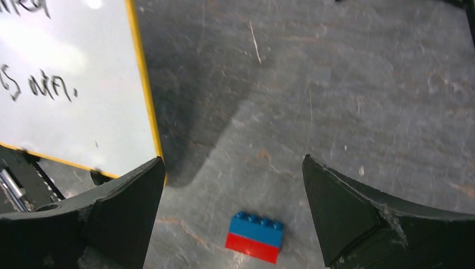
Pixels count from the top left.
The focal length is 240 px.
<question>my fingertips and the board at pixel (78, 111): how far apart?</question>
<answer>Roughly 10.1 inches.</answer>
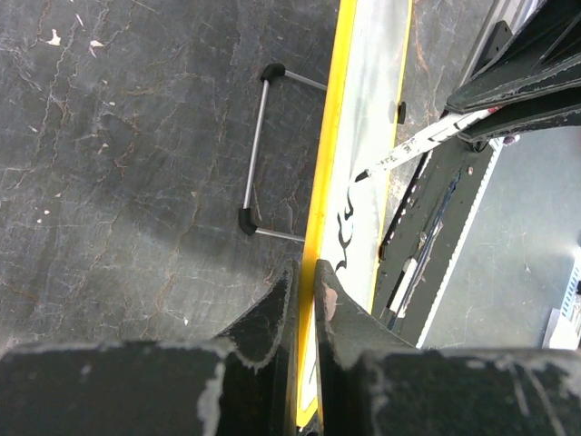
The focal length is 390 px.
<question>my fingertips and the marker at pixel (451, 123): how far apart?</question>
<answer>Roughly 3.8 inches.</answer>
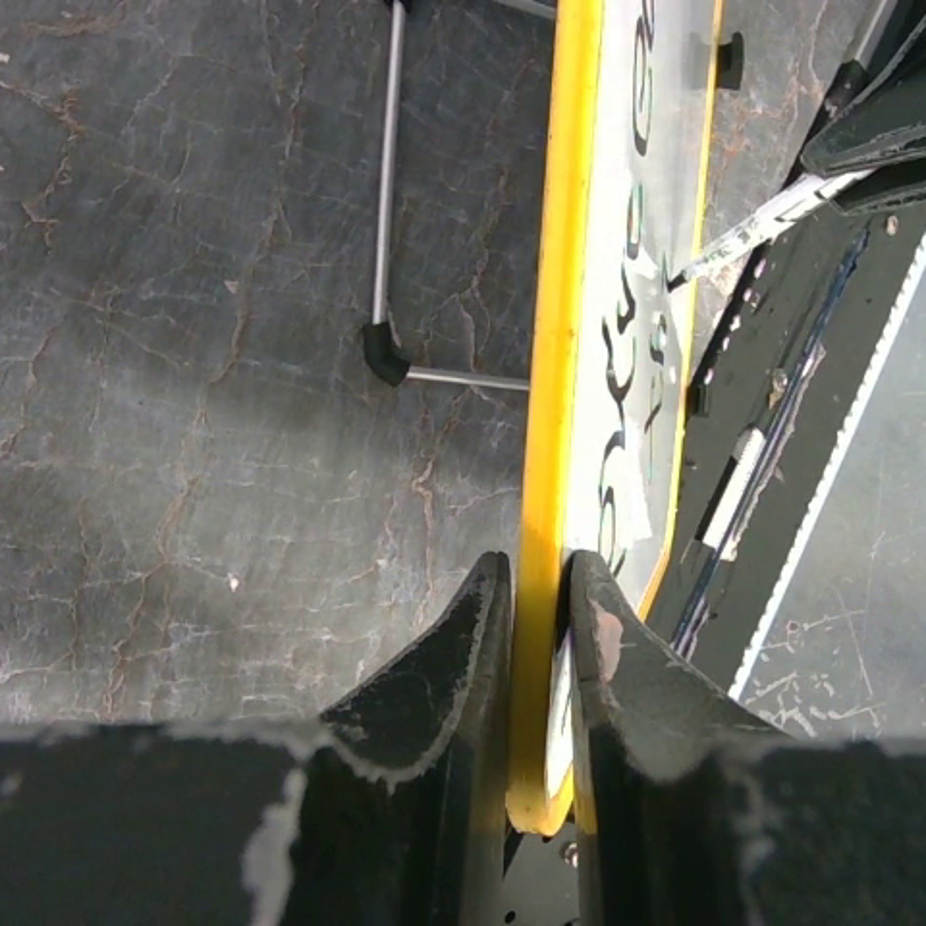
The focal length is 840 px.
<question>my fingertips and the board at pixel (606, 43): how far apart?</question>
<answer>Roughly 3.4 inches.</answer>
